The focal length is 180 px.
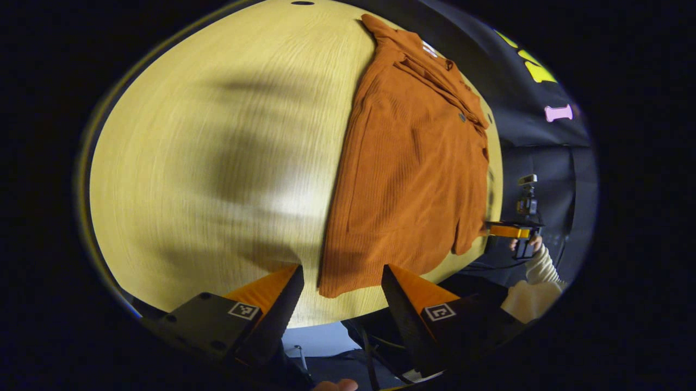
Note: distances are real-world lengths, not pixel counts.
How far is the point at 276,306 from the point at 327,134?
153 millimetres

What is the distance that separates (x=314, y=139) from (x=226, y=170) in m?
0.08

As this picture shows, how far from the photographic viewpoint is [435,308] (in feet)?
0.22

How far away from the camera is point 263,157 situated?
122 millimetres

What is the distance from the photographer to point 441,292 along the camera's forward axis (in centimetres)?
8.8

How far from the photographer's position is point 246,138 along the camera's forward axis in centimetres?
11.2

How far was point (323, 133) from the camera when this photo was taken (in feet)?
0.46

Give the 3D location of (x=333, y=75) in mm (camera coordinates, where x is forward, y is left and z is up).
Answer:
(134, 13, 143)

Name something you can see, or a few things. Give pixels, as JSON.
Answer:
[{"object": "worktop", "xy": [218, 163]}, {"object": "collar", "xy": [451, 91]}]

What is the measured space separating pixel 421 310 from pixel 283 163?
0.15 m

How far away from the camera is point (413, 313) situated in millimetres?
72

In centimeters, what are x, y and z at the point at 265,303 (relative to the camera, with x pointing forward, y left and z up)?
(7.6, 4.7, -6.9)

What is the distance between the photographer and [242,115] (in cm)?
10.6

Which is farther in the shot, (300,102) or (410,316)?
(300,102)

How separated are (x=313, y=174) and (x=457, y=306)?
0.15 m

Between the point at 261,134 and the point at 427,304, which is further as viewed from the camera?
the point at 261,134

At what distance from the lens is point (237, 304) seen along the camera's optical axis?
0.212 feet
